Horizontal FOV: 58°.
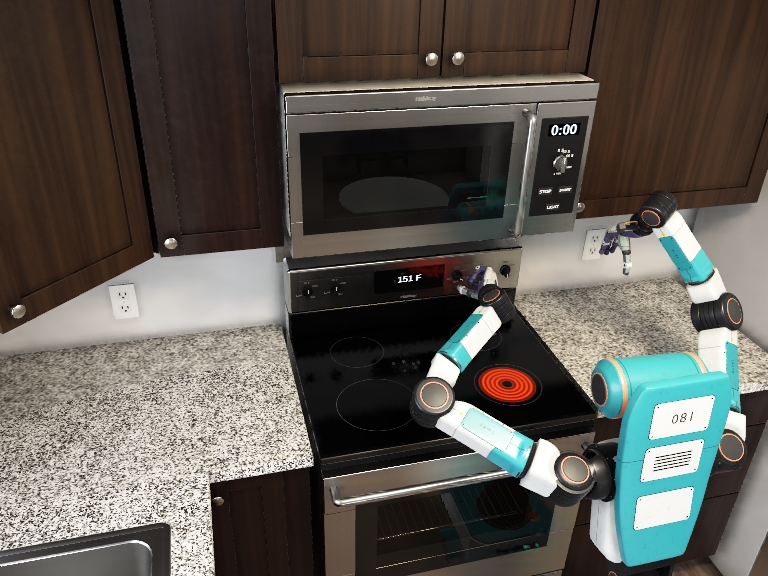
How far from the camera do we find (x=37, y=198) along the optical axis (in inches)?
53.60

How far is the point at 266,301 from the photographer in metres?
2.172

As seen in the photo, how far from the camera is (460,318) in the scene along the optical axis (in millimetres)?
2259

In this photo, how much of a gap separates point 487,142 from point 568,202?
301 millimetres

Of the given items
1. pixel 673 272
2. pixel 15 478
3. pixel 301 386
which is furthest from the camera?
pixel 673 272

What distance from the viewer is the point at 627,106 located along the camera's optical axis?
5.905 feet

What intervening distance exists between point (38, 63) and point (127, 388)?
94.1 cm

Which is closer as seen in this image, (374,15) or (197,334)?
(374,15)

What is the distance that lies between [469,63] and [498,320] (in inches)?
24.57

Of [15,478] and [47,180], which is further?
[15,478]

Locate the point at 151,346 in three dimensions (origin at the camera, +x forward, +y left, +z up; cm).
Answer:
(209.0, 70.6, -17.8)

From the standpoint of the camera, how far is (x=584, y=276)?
245.3 cm

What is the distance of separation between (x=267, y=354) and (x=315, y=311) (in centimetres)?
19.6

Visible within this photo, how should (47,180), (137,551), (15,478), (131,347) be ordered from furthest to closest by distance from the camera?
(131,347), (15,478), (137,551), (47,180)

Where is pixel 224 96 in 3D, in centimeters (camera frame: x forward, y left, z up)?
(152.7, 35.4, 42.5)

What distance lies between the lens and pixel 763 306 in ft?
7.072

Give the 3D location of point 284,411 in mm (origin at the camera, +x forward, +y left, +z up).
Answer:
(1845, 267, -331)

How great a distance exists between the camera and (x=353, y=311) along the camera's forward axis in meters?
2.158

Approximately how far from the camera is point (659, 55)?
175.1cm

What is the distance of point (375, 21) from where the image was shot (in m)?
1.531

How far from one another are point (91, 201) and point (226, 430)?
2.187ft

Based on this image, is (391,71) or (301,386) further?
(301,386)

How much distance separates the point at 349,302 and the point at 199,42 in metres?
0.919
